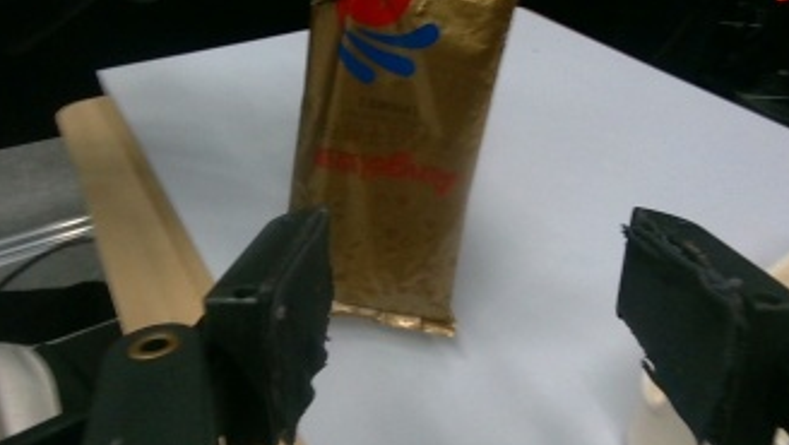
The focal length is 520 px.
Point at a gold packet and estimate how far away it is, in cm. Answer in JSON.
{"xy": [410, 27], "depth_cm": 19.8}
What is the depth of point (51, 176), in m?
1.43
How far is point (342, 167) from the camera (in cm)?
22.3
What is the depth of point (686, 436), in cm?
19.2
